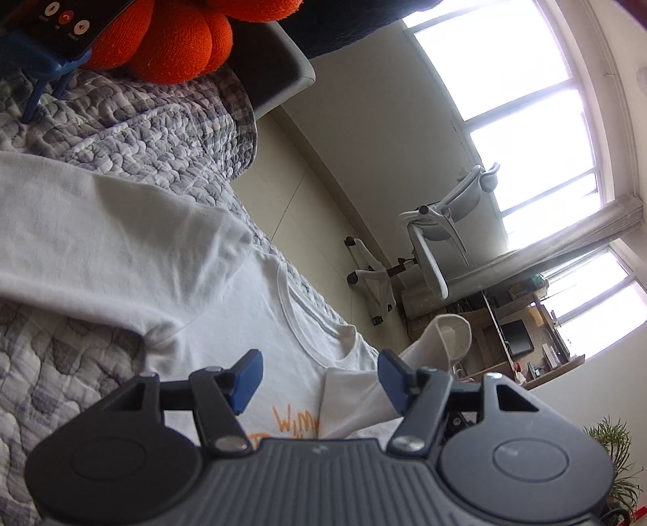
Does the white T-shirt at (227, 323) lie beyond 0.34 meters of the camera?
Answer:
No.
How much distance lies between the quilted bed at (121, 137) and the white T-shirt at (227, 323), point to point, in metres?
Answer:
It's about 0.19 meters.
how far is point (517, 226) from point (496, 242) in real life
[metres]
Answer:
It comes to 0.24 meters.
